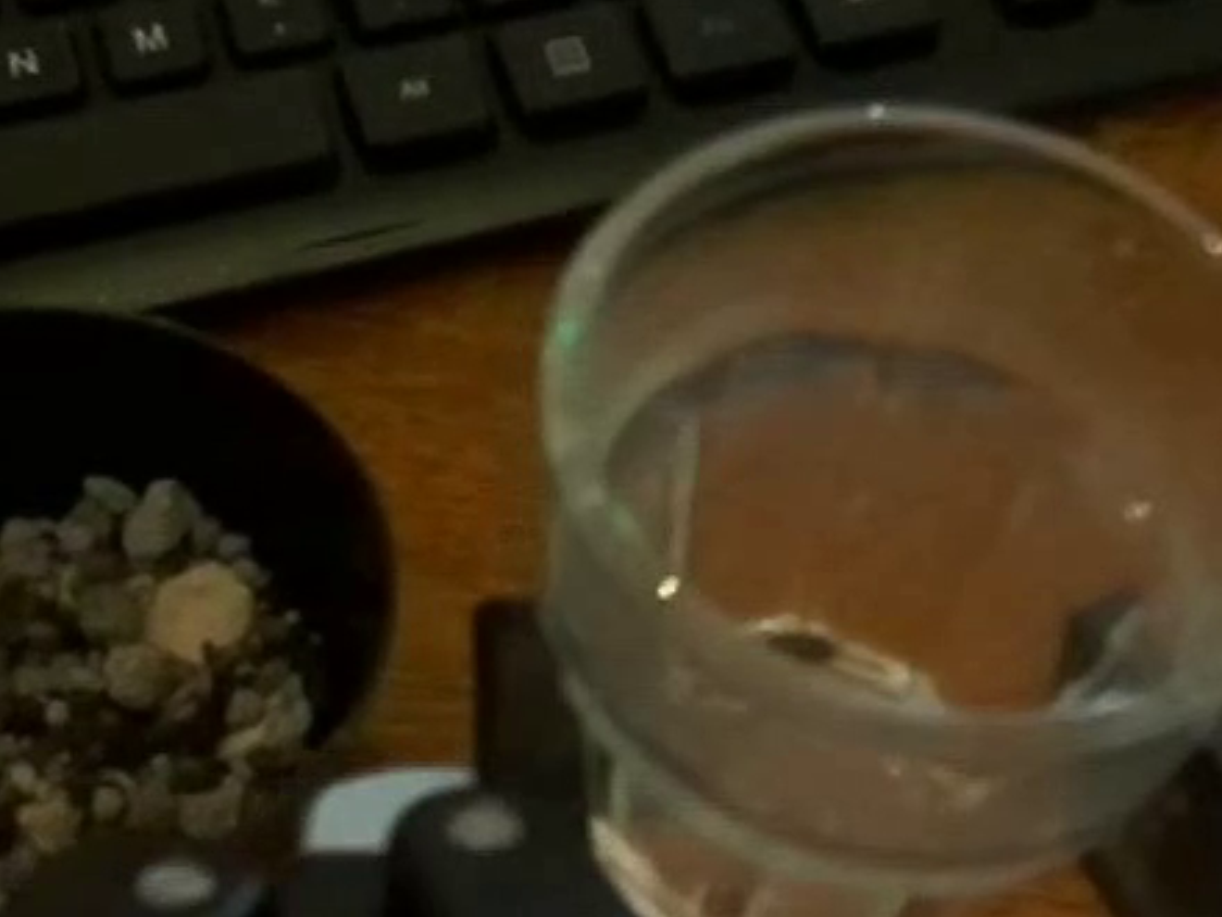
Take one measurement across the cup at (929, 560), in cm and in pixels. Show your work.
Physical span ≈ 5.5 cm
Endpoints: (682, 159), (1101, 837)
Span in pixels = √((1101 - 682)² + (837 - 159)²) = 797 px
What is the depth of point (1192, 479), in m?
0.15
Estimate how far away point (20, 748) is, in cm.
24.9
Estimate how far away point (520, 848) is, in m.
0.12
